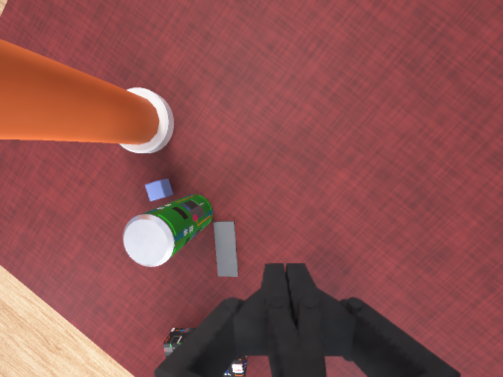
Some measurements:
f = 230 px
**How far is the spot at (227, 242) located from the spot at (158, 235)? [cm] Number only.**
14.4

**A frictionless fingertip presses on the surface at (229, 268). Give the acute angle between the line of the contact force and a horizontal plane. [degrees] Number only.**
90

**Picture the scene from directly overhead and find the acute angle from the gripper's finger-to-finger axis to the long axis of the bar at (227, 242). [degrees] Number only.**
88

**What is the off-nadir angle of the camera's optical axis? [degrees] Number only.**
11

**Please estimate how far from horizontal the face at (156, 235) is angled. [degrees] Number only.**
0

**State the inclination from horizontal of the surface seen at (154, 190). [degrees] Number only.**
0

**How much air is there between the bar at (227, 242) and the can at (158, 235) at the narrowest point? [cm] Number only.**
0.5

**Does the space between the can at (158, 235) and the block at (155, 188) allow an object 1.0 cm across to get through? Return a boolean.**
True

